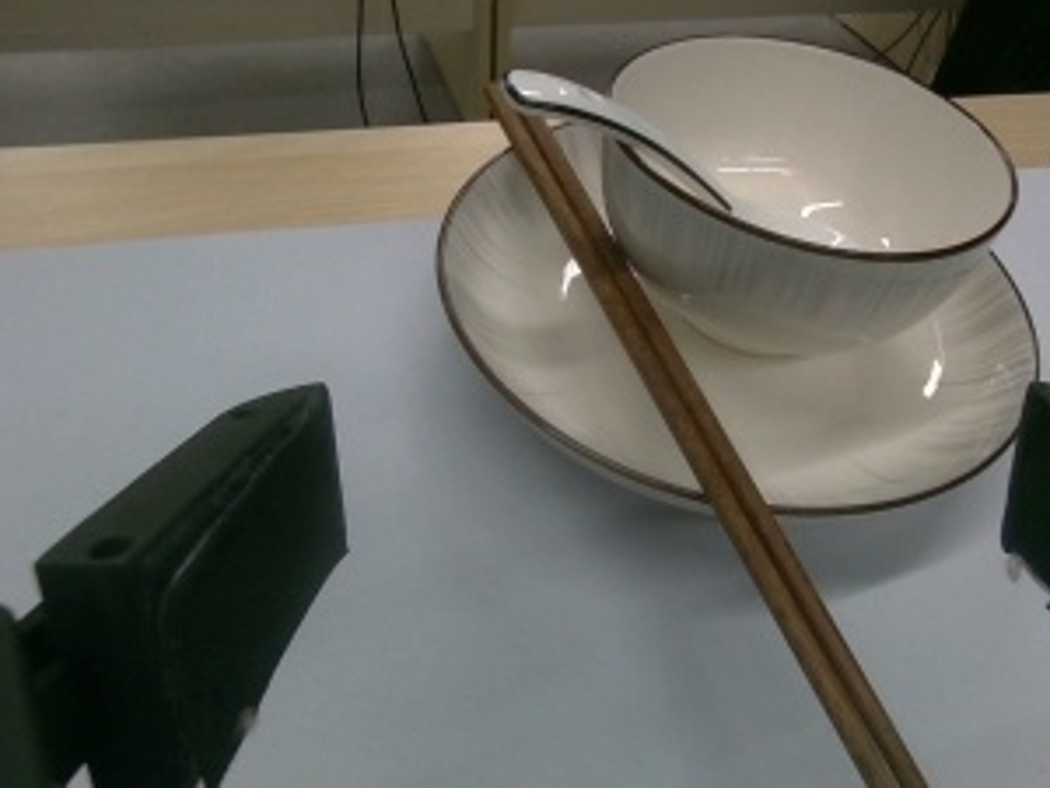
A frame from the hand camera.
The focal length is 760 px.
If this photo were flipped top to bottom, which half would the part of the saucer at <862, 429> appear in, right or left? right
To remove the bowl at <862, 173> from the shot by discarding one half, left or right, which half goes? right
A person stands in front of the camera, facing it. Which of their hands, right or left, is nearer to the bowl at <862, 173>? left
